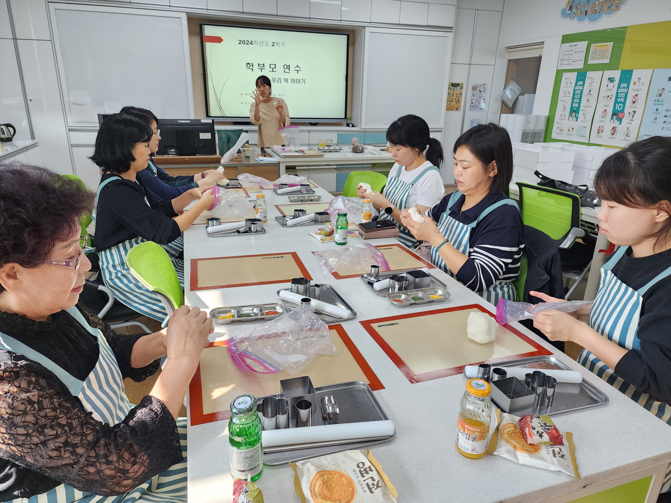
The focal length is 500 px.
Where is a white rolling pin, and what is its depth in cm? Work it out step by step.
Location: (327, 432)
Endpoints: (261, 439), (392, 427)
Apparent size = sqrt((392 - 261)^2 + (439 - 427)^2) = 132 px
Real size: about 24.5 cm
Distance = focal length * real size / apparent size = 500 * 24.5 / 132 = 92.8 cm
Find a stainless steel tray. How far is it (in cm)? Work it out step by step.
Location: (563, 389)
Endpoints: (492, 363), (603, 404)
Apparent size = sqrt((603 - 492)^2 + (404 - 363)^2) = 118 px
Real size: about 25.8 cm
Distance = focal length * real size / apparent size = 500 * 25.8 / 118 = 109.3 cm
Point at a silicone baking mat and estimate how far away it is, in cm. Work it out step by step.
Location: (239, 382)
Endpoints: (190, 392), (364, 359)
Apparent size = sqrt((364 - 190)^2 + (392 - 359)^2) = 177 px
Real size: about 40.1 cm
Distance = focal length * real size / apparent size = 500 * 40.1 / 177 = 113.3 cm
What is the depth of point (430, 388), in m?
1.10
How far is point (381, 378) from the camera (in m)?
1.13
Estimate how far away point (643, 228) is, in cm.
125.7
